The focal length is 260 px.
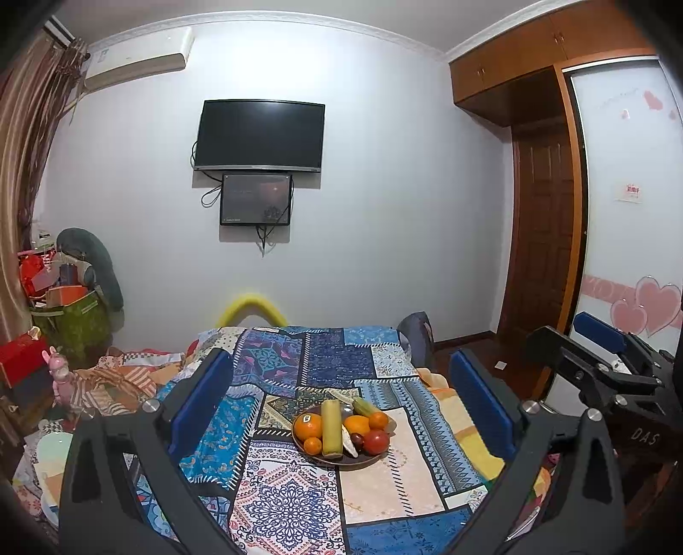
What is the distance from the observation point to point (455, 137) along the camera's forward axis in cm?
169.2

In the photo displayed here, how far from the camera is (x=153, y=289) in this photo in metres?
1.275

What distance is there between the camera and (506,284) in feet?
6.643

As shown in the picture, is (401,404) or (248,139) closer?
(401,404)

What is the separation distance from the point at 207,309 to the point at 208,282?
16.1cm

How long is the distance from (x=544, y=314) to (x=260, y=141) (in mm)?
2313

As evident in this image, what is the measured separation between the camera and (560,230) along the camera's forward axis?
144.3 cm

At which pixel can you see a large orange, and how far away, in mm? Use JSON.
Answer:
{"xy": [308, 427], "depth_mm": 413}

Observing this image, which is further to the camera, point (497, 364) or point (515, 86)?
point (497, 364)

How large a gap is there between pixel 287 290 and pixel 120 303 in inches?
42.90

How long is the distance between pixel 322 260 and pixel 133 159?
1.376 metres

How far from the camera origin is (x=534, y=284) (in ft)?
5.628

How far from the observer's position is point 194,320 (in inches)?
54.70

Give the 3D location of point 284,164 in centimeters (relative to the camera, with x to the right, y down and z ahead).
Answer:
(-31.6, -60.8, 132.8)

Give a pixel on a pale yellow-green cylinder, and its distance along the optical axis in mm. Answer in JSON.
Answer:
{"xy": [331, 431], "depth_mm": 398}

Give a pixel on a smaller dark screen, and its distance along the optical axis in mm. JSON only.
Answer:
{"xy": [256, 199], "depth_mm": 1315}

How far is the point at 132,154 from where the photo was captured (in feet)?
3.523

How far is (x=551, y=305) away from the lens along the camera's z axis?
1.539 m

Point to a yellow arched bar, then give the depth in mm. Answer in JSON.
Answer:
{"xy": [252, 308], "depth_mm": 1471}

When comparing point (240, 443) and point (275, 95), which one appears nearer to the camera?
point (240, 443)

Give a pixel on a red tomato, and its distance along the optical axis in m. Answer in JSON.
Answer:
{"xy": [376, 441], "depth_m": 0.394}

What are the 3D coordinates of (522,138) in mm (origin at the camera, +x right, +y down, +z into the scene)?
(1566, -1192, 1655)

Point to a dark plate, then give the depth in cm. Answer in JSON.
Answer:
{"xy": [363, 460], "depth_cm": 38.2}
